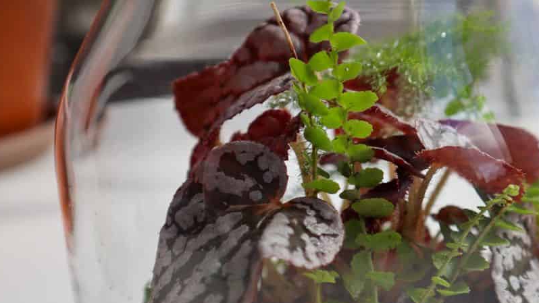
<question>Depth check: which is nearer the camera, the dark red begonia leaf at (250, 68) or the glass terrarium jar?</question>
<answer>The glass terrarium jar</answer>
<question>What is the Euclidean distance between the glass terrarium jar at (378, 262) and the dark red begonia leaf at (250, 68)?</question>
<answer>Approximately 2.7 inches</answer>
